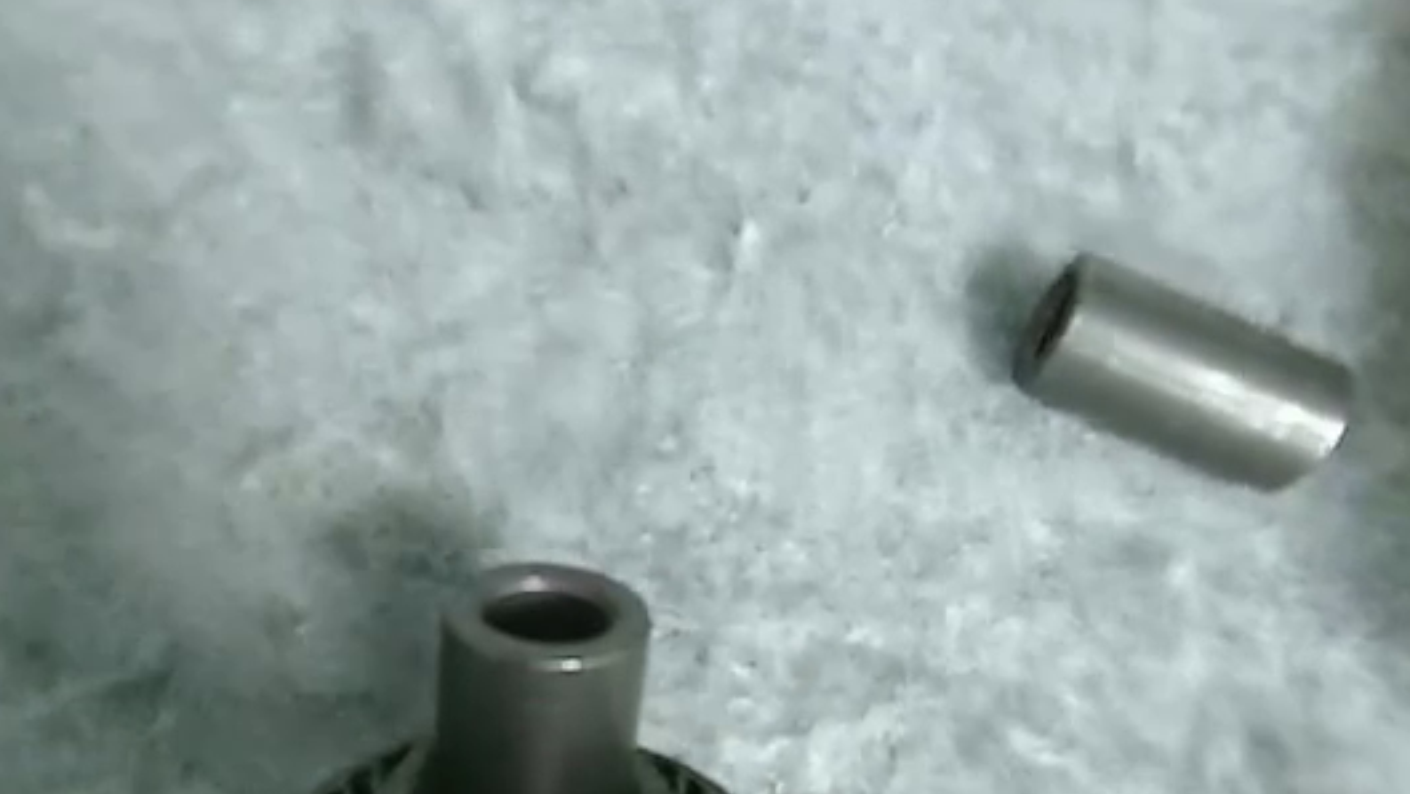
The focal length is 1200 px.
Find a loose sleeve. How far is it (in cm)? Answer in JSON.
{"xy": [1182, 371], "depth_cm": 13.9}
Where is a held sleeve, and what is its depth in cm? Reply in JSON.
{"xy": [539, 763], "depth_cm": 9.8}
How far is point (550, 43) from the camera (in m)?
0.158
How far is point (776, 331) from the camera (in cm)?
15.0
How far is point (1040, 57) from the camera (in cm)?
16.7
